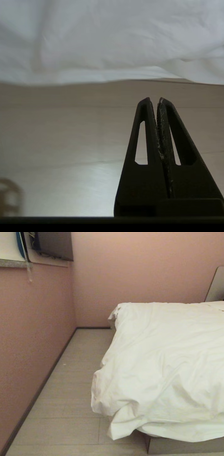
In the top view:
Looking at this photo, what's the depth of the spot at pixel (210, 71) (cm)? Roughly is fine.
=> Roughly 39cm from the viewpoint.
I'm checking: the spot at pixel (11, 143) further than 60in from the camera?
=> No
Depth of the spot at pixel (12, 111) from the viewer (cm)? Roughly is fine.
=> Approximately 67cm.
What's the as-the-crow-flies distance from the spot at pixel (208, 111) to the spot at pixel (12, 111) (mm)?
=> About 760mm, straight-line.
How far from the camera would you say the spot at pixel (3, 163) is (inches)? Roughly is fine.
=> That's 26in.
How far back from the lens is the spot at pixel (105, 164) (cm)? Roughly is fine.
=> 76cm or so.
